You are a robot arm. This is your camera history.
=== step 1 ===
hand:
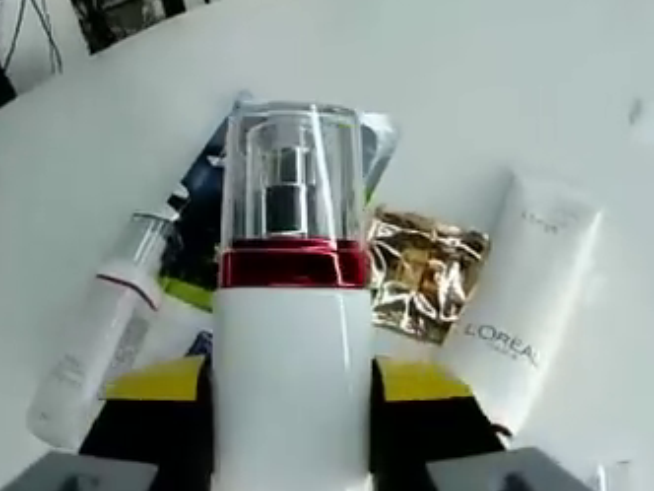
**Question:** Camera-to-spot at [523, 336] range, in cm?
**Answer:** 14.9

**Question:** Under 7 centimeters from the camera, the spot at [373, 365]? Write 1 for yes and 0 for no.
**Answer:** 0

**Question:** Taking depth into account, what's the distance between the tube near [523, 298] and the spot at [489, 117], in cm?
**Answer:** 15.4

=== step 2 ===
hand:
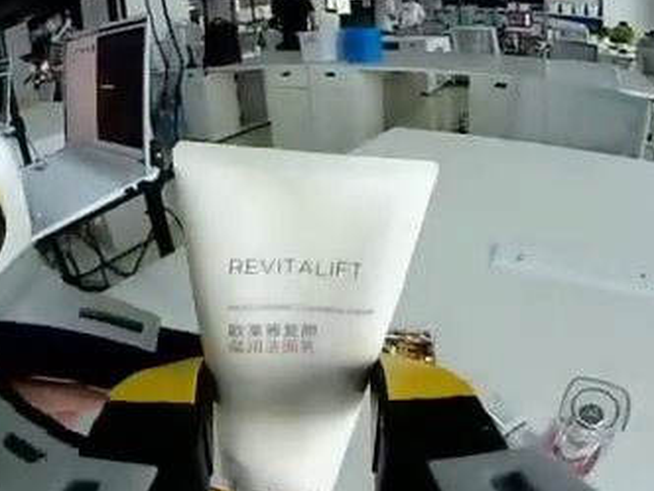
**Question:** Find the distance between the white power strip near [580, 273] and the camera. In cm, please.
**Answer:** 50.8

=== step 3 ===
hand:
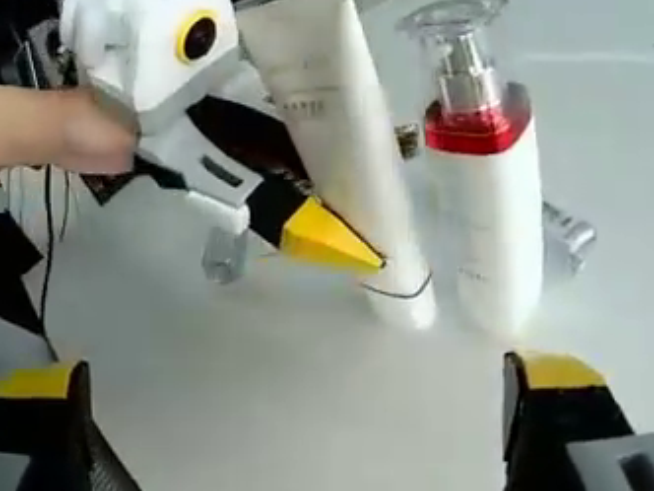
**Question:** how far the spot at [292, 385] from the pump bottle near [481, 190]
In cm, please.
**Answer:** 15.6

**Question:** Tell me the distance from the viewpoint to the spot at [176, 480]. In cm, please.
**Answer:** 20.5

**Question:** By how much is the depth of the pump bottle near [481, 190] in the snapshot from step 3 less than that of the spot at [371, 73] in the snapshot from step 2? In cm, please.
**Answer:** 249.3

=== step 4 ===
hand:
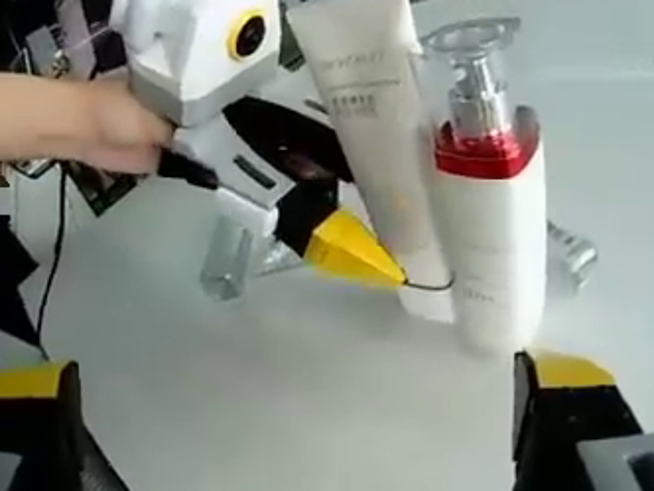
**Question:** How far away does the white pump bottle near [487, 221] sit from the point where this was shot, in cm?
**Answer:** 15.1

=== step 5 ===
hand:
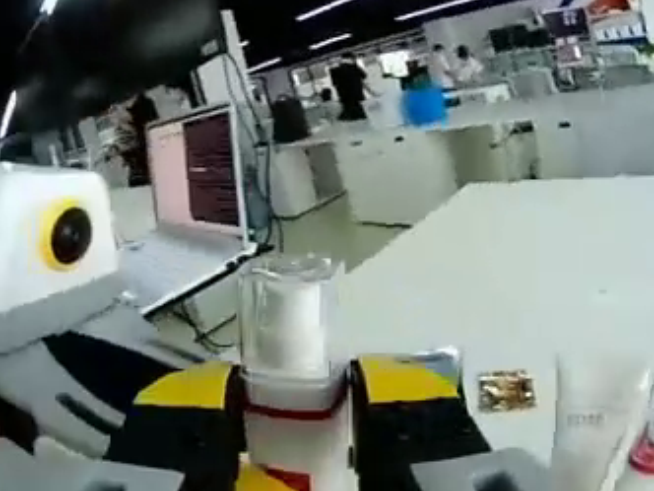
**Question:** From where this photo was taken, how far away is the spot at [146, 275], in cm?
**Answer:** 64.7

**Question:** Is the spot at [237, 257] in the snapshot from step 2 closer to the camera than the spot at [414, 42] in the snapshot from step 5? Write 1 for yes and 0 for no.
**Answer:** 1

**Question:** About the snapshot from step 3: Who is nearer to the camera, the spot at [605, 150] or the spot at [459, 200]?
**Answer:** spot at [459, 200]

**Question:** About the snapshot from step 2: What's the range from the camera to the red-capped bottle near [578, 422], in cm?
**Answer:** 16.4

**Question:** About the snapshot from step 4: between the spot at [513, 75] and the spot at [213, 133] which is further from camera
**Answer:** spot at [513, 75]

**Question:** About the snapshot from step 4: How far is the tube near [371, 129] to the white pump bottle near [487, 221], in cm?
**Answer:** 6.4

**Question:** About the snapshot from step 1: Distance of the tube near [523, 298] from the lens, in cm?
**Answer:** 16.1

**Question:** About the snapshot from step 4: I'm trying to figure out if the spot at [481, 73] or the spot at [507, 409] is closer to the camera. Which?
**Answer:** spot at [481, 73]

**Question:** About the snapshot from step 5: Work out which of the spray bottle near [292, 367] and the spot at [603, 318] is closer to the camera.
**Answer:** spray bottle near [292, 367]

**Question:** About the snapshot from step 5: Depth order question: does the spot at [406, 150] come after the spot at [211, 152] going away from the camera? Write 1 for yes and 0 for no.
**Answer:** 1

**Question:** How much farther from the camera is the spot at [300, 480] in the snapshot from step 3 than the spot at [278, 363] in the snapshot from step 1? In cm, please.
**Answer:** 9.9

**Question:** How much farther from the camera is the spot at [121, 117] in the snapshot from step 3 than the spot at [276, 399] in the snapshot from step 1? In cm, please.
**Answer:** 9.8

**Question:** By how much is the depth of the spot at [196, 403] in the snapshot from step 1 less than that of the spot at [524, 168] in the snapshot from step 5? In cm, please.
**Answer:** 280.3

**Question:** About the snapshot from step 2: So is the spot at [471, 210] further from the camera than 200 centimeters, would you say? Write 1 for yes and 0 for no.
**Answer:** 0

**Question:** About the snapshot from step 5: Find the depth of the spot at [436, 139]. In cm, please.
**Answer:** 268.2

